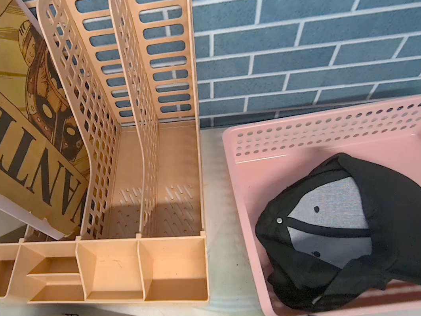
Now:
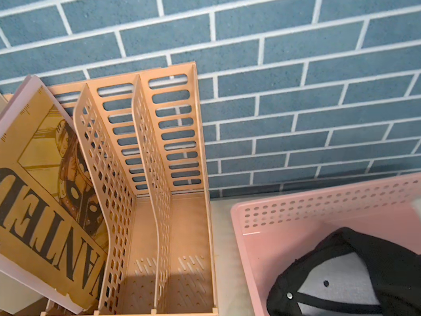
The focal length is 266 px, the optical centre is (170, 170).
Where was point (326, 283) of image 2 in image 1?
[316, 209]
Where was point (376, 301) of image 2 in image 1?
[365, 225]
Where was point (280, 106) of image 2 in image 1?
[285, 11]
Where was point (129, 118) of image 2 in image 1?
[108, 24]
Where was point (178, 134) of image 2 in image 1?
[165, 47]
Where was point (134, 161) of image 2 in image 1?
[117, 82]
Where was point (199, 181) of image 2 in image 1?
[189, 107]
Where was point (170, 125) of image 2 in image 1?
[156, 35]
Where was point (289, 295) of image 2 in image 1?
[279, 220]
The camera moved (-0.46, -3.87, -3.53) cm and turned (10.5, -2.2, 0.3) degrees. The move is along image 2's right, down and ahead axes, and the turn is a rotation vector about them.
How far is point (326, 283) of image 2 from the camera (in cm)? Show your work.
Match in image 1: (316, 209)
Lens distortion: small, but non-square pixels can throw off triangulation
Depth ≈ 39.9 cm
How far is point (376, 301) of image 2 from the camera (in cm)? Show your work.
Match in image 1: (365, 225)
Lens distortion: small, but non-square pixels can throw off triangulation
Depth ≈ 37.8 cm
